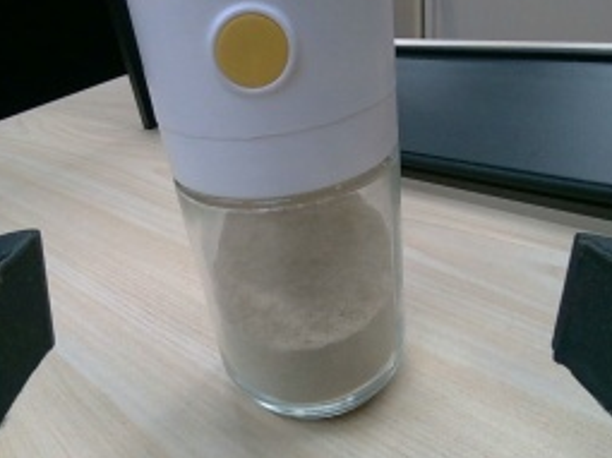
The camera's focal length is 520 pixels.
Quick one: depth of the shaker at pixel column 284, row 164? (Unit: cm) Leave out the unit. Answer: 12.0
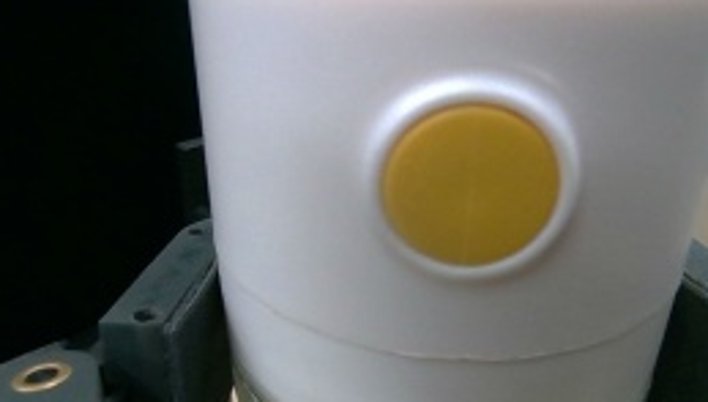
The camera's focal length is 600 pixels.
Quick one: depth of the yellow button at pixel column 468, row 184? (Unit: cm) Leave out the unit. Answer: 4.9
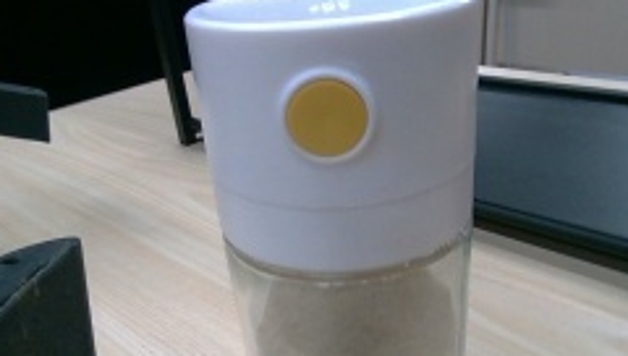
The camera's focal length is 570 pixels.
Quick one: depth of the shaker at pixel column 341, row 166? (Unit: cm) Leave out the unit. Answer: 11.3
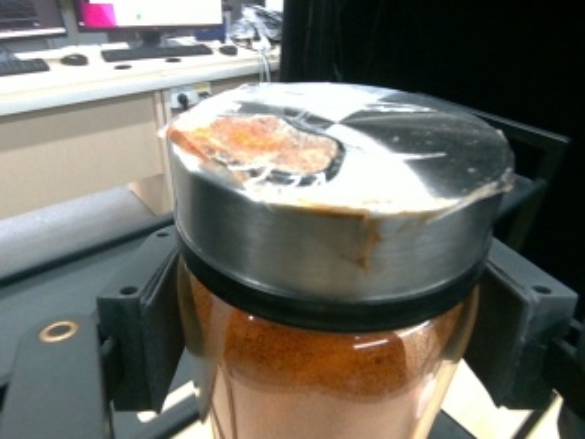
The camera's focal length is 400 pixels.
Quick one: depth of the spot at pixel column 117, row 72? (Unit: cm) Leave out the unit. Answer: 143.0
